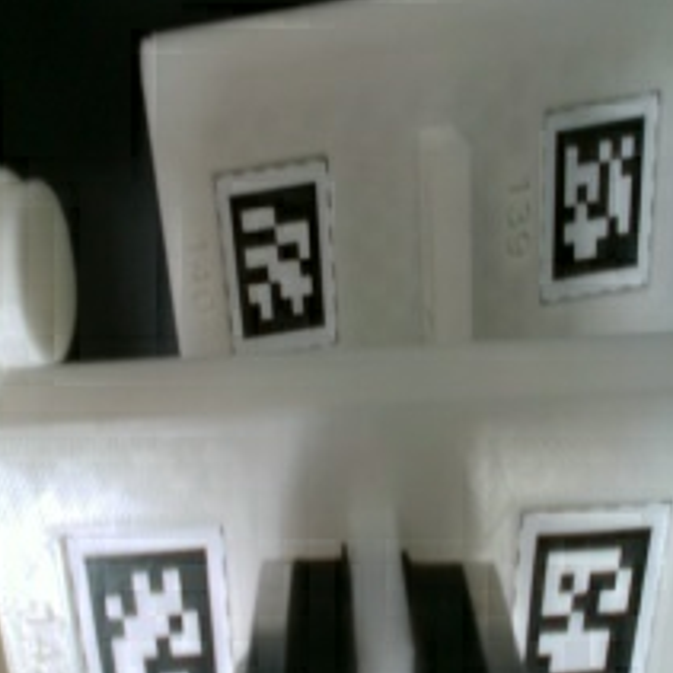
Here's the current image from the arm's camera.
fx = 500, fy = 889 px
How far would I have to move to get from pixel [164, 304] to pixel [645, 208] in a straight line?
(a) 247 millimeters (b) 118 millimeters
b
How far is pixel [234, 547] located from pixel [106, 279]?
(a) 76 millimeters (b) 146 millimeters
a
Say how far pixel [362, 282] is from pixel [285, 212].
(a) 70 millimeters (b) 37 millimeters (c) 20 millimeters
c
